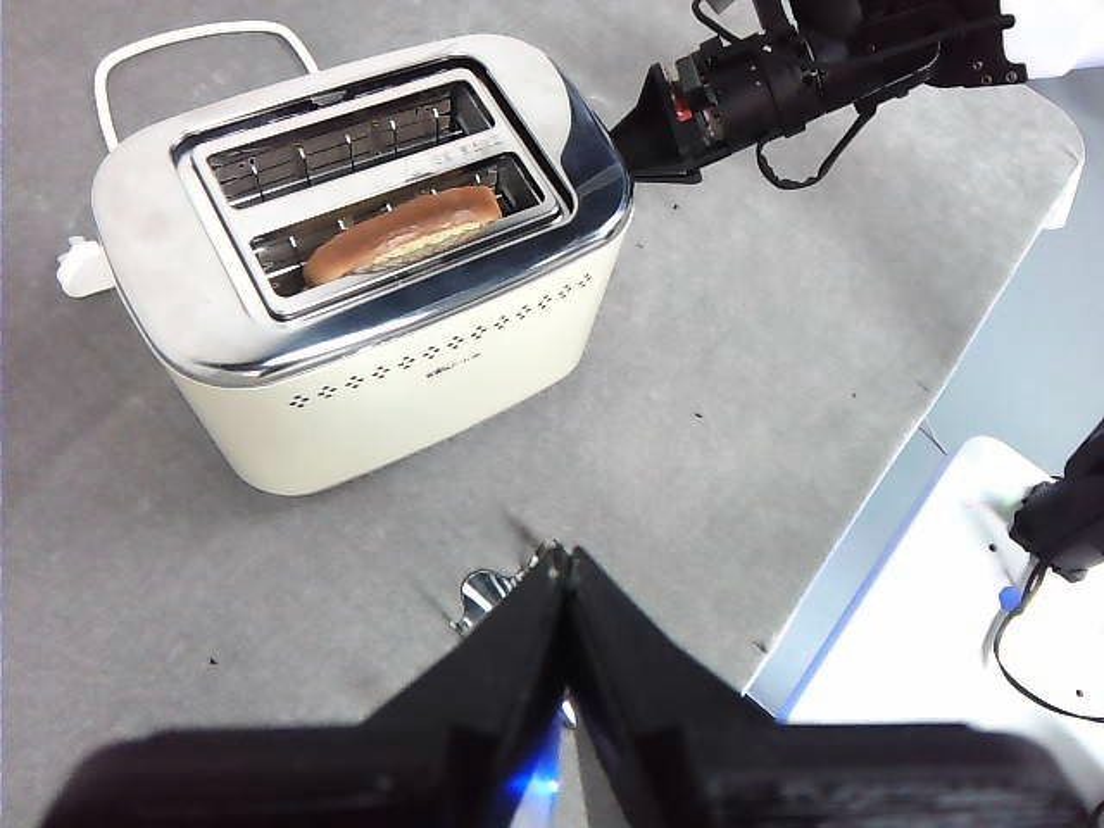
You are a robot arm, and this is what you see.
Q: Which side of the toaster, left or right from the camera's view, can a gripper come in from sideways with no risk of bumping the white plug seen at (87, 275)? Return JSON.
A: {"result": "right"}
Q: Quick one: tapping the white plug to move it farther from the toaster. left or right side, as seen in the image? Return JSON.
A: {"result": "right"}
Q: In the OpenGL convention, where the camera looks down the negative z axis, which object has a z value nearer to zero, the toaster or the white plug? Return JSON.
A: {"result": "the toaster"}
